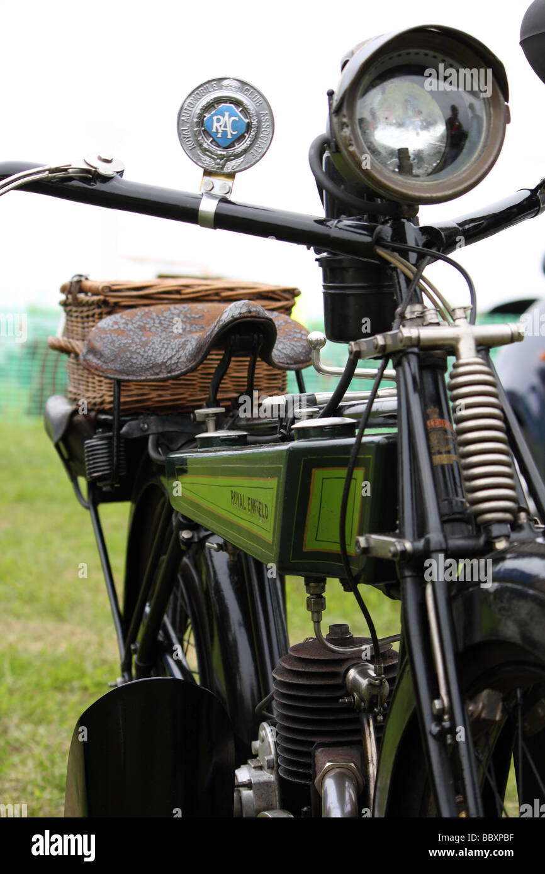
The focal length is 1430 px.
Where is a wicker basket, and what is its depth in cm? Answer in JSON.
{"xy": [152, 293], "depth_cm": 240.1}
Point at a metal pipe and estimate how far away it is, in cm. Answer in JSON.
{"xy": [106, 571], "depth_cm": 252.2}
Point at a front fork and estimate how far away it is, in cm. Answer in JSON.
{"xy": [431, 600], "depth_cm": 138.5}
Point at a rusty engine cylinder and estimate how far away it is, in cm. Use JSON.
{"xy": [318, 700], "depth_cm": 174.0}
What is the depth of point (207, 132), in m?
1.622
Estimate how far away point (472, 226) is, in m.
1.657
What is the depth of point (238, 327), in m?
2.041
